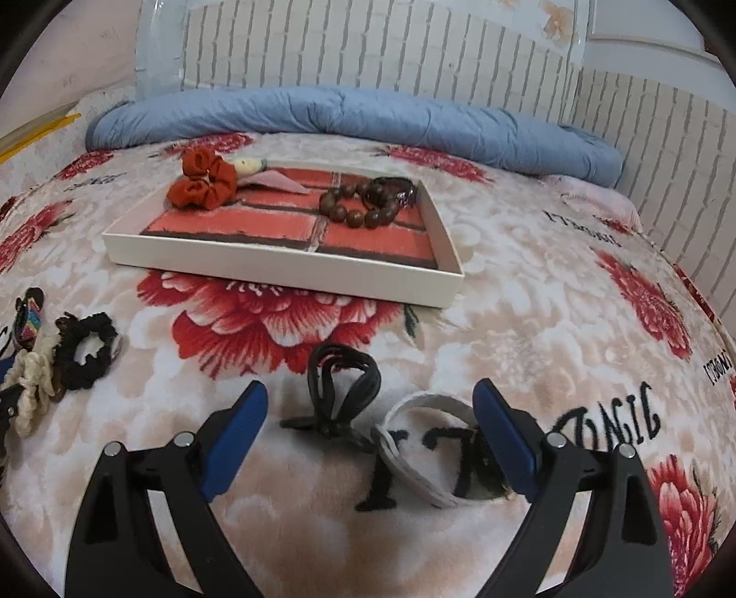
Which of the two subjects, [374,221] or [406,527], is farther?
[374,221]

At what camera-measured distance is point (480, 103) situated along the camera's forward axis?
0.942m

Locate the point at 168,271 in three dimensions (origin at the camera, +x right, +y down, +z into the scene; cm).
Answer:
(-18.1, -2.8, 20.7)

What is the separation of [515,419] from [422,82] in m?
1.265

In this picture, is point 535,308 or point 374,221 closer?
point 535,308

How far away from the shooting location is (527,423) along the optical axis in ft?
0.252

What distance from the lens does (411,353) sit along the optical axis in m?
0.189

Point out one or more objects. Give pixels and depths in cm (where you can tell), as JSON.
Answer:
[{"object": "white brick-pattern wall", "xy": [368, 51]}, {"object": "white bangle", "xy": [423, 460]}, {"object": "tray", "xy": [279, 267], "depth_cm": 19.8}]

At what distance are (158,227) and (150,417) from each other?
229 millimetres

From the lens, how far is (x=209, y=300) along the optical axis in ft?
0.629

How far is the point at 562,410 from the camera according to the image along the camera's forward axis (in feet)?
0.514

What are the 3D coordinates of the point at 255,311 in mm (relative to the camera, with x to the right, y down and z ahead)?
(-82, 7, 193)

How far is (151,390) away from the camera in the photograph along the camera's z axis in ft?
0.421

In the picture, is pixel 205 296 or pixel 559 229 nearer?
pixel 205 296

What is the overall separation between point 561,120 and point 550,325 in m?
1.390

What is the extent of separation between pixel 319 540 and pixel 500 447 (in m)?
0.088

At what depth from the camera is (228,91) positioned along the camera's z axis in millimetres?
646

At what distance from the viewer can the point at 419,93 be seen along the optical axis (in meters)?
0.934
